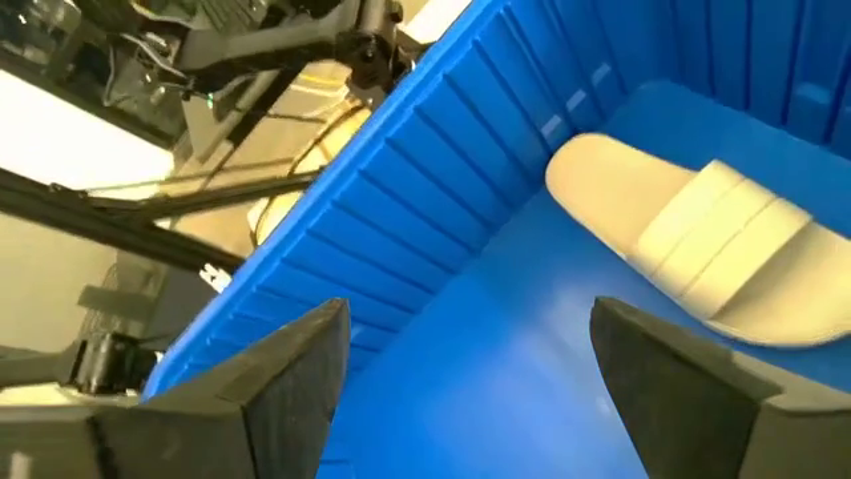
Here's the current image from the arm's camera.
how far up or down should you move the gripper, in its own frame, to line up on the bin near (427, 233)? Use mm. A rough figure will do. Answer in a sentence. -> Move the gripper 83 millimetres down.
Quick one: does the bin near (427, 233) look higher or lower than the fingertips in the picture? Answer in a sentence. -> The bin near (427, 233) is higher in the picture.
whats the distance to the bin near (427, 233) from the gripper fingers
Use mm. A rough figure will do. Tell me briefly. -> About 304 millimetres from the bin near (427, 233).
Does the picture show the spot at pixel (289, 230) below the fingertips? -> No.
